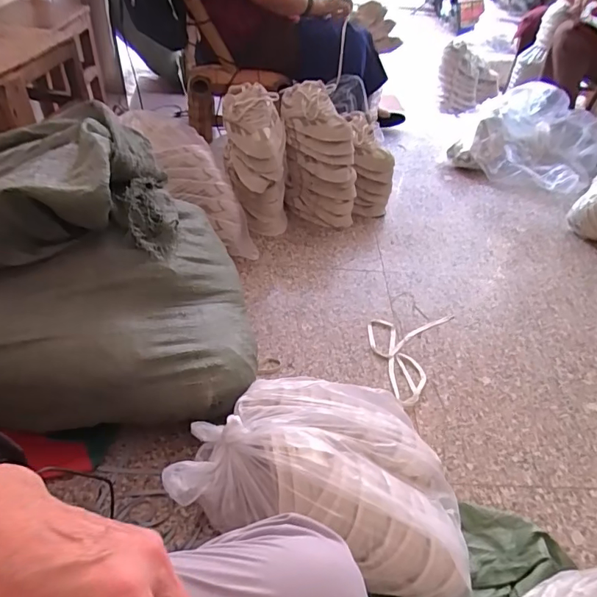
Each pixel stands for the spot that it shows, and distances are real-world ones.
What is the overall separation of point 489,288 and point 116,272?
1.006m

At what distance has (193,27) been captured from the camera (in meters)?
1.181

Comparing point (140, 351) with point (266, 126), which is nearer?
point (140, 351)

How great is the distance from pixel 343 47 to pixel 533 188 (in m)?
0.880

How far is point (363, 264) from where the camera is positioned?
1.317 meters

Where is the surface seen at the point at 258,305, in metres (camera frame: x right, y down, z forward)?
(-0.101, 0.017, 1.154)

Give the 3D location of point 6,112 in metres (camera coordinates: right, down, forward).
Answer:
(-0.603, -0.386, 0.951)

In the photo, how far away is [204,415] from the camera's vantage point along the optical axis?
0.795 meters

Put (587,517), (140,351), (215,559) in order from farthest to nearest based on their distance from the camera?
(587,517), (140,351), (215,559)

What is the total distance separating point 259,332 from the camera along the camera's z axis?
3.566 feet

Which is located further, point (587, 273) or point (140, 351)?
point (587, 273)

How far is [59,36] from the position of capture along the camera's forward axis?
1043mm

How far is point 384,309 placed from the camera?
1175 millimetres

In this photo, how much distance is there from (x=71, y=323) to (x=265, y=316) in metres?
0.502

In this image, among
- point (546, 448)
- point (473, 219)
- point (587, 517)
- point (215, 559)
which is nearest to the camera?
point (215, 559)

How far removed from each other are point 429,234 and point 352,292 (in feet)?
1.374

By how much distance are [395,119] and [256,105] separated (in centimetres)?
106.7

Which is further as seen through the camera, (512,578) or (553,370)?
(553,370)

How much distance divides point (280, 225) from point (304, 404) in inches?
28.74

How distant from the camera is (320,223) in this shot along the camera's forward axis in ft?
4.717

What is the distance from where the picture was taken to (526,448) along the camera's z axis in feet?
3.036

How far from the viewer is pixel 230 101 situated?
1.162m

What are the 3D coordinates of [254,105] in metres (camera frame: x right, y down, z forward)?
(-0.114, -0.494, 1.175)
